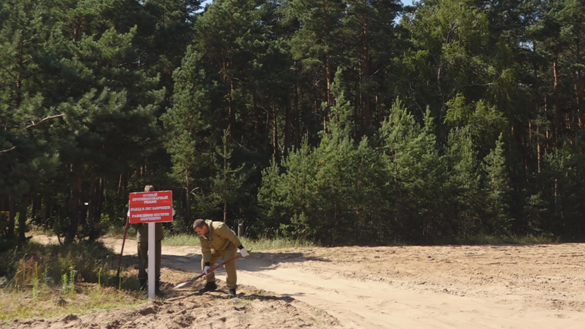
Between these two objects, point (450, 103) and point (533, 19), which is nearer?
point (450, 103)

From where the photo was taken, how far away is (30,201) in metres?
30.6

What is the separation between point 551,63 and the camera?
39.9m

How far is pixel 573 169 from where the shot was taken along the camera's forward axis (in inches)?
1247

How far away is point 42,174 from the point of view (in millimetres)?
11523

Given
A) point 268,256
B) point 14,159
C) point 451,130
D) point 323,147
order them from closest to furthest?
point 14,159 < point 268,256 < point 323,147 < point 451,130

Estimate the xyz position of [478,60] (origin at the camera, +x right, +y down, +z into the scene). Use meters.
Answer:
(11.52, -6.47, 33.75)

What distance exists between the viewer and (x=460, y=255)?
1814 centimetres

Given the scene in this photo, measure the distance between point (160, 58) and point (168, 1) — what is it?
9.37m

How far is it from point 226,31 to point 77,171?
1719 centimetres

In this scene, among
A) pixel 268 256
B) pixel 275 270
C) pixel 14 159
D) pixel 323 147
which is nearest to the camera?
pixel 14 159

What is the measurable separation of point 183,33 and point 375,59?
12.0 m

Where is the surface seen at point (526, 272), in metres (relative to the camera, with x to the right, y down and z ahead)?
(5.92, 2.74, 13.78)

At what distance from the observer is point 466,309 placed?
9.28 meters

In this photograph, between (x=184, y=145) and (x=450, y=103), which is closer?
(x=184, y=145)

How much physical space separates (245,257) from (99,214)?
19337 mm

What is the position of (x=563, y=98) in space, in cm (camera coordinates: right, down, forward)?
(2011, -487, 4044)

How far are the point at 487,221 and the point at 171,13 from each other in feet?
76.4

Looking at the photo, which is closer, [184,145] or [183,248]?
[183,248]

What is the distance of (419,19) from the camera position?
37.5 metres

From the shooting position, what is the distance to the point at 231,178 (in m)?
26.1

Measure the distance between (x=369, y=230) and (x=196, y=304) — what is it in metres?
15.4

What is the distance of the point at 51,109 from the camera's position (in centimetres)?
1373
